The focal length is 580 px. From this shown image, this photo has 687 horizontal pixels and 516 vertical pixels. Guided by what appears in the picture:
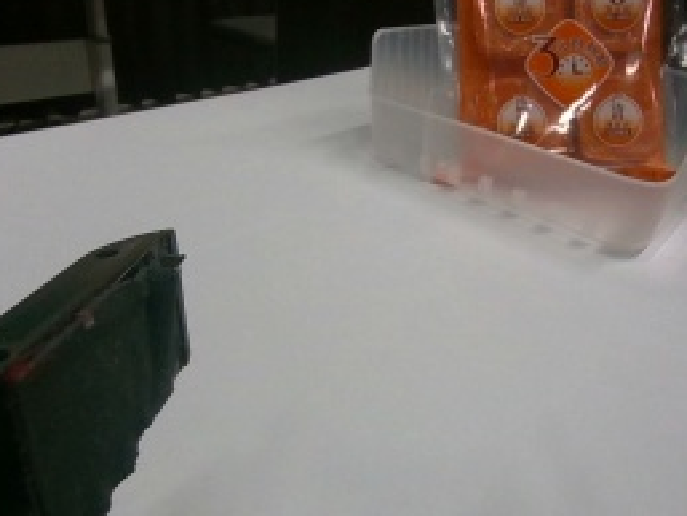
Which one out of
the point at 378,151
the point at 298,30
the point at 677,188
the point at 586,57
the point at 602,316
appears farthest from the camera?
the point at 298,30

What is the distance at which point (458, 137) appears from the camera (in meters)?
0.378

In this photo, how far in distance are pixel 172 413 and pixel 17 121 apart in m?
2.253

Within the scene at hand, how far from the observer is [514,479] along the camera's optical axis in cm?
19.9

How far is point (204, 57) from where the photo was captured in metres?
2.581

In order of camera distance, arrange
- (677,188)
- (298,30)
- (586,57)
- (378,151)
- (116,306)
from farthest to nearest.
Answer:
(298,30) → (378,151) → (586,57) → (677,188) → (116,306)

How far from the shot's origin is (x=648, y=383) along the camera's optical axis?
243 mm

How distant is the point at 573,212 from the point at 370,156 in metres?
0.172

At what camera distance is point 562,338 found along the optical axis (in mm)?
269

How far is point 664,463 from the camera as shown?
0.206m

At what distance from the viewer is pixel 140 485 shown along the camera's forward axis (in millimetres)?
193

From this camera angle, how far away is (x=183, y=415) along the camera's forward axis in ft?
0.720

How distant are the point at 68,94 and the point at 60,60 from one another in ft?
0.342

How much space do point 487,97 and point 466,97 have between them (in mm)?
15

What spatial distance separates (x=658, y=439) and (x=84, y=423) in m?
0.217

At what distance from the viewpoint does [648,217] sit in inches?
12.49

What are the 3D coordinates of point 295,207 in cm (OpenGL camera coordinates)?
(-2.9, 3.2, -37.0)

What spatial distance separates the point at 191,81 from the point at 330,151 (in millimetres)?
2339

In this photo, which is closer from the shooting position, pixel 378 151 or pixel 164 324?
pixel 164 324

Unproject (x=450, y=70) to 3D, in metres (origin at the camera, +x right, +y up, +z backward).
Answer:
(0.078, 0.137, -0.413)

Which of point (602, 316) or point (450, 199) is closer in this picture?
point (602, 316)

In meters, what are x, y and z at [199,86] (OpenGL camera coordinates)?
(-0.633, 0.764, -2.635)
